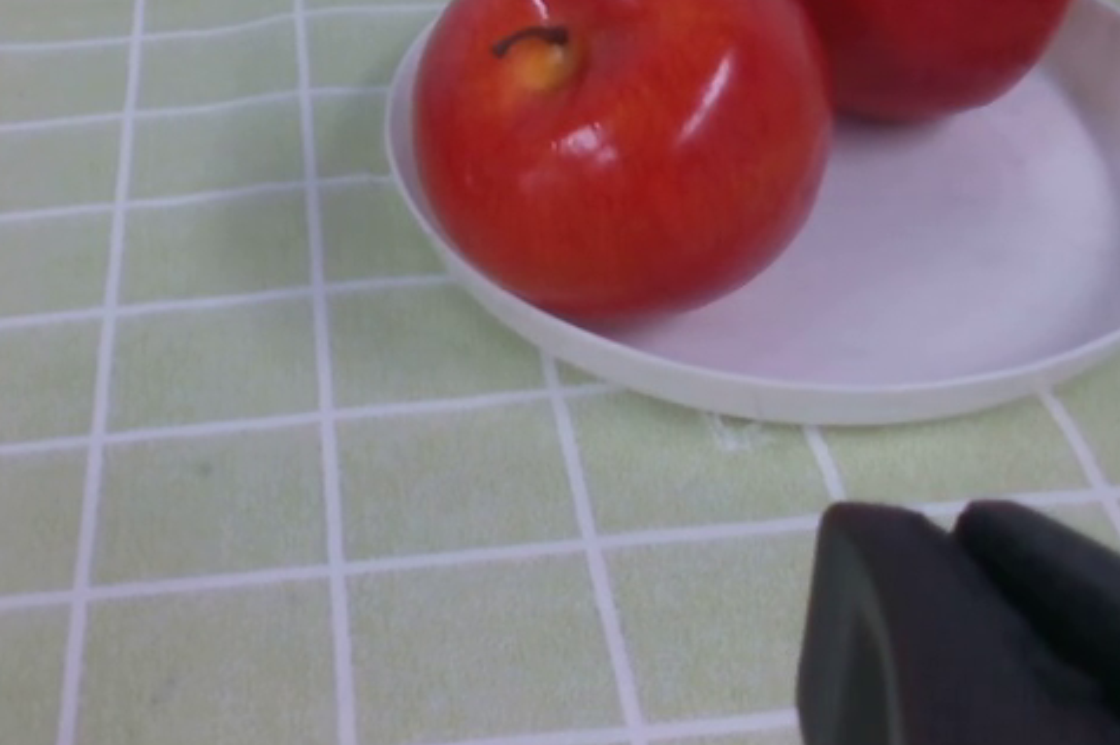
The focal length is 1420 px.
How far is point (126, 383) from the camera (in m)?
0.31
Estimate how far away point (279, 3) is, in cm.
43.1
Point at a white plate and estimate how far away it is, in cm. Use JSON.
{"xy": [963, 272], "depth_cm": 31.7}
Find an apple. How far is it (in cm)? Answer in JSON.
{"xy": [621, 114], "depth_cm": 26.4}
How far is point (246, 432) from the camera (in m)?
0.30
